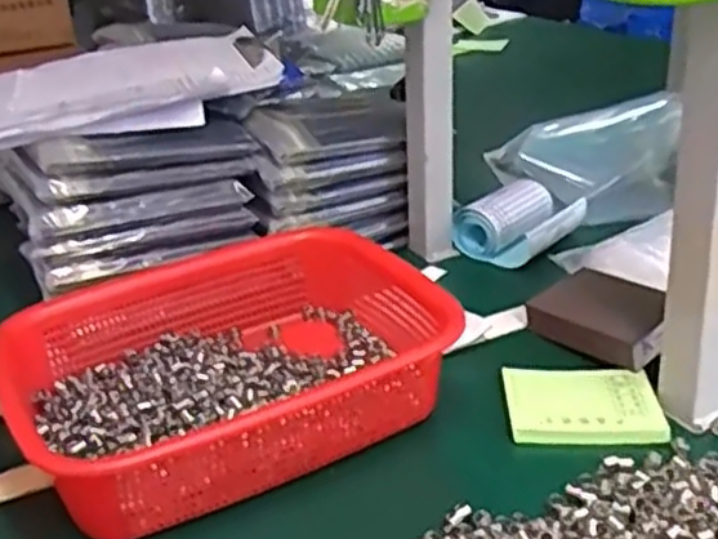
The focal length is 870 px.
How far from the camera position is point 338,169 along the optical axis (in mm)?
782

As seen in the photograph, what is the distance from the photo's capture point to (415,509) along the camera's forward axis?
0.521 metres

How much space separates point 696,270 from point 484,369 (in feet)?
0.603

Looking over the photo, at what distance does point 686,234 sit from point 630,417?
0.128 meters

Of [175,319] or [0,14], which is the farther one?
[0,14]

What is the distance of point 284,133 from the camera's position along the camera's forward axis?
0.796m

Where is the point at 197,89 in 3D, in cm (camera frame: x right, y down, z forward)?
(-13.9, -15.5, 73.2)

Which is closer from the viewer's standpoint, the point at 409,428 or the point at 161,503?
the point at 161,503

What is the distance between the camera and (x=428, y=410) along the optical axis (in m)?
0.595

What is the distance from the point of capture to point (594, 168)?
3.119 ft

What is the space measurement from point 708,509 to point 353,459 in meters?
0.202

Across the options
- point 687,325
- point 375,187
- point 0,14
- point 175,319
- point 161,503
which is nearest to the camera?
point 161,503

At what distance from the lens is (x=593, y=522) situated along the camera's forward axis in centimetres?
49.9

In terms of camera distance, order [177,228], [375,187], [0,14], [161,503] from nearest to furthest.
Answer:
[161,503], [177,228], [375,187], [0,14]

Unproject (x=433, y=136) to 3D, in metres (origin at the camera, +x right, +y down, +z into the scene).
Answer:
(0.068, -0.123, 0.795)

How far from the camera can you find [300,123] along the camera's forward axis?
0.781 metres

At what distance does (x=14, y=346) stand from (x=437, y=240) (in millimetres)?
411

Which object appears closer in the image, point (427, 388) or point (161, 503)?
point (161, 503)

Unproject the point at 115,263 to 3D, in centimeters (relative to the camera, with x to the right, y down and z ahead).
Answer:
(-20.7, -0.5, 72.4)

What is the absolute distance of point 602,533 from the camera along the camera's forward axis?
19.33 inches

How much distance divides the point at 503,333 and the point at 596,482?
179mm

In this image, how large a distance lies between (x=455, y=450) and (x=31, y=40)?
1.218 m

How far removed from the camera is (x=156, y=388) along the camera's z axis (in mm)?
581
